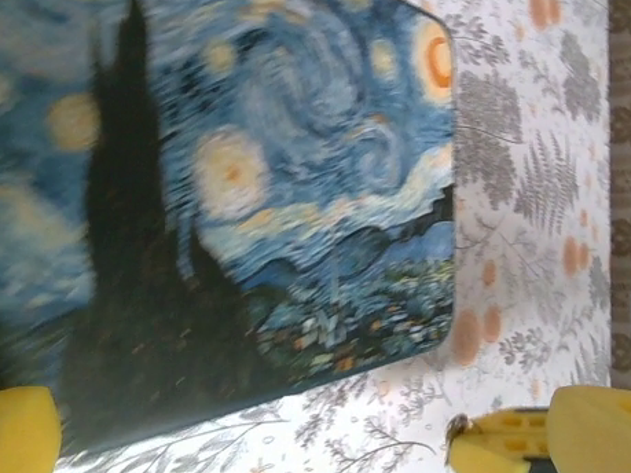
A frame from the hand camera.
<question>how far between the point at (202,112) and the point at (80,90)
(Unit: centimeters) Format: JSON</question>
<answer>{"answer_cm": 3.0}</answer>
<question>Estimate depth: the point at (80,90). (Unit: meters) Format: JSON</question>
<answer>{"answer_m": 0.107}</answer>
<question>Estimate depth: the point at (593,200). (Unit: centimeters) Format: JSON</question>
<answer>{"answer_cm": 57.9}</answer>
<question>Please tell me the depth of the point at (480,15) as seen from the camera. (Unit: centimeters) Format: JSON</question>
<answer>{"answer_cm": 39.1}</answer>
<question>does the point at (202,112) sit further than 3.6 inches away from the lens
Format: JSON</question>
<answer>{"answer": true}</answer>
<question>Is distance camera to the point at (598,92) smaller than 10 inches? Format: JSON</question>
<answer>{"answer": false}</answer>
